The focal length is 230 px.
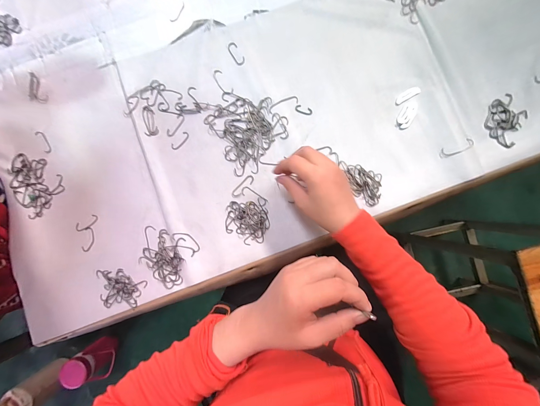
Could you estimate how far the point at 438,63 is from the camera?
1.235ft

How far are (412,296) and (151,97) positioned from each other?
46.7cm

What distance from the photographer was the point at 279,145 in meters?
0.378

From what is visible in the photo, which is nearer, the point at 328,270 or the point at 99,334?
the point at 328,270

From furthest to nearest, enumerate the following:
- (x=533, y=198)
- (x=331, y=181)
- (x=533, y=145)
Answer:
(x=533, y=198)
(x=533, y=145)
(x=331, y=181)

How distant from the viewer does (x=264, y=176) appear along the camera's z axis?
37.6cm

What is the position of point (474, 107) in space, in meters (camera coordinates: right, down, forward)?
(0.325, -0.151, 0.370)

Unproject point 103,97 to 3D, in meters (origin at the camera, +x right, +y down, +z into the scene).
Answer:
(-0.279, -0.177, 0.391)

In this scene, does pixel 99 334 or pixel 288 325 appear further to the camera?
pixel 99 334

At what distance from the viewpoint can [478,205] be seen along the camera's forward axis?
111.3 centimetres

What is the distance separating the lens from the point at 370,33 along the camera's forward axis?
0.381m

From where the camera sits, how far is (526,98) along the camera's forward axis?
0.369m

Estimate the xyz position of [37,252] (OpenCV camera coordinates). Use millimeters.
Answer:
(-371, 79, 372)

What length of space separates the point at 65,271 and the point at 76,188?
0.439 feet

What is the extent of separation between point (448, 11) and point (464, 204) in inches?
39.96

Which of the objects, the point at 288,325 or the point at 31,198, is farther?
the point at 31,198

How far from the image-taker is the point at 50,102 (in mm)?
392

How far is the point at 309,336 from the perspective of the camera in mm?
215

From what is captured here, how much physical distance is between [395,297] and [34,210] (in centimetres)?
54.0

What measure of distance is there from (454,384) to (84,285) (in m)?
0.498

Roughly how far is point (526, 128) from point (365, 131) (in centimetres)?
24.6

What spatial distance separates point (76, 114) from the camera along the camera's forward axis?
0.387m

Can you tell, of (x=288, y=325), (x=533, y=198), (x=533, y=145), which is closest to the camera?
(x=288, y=325)
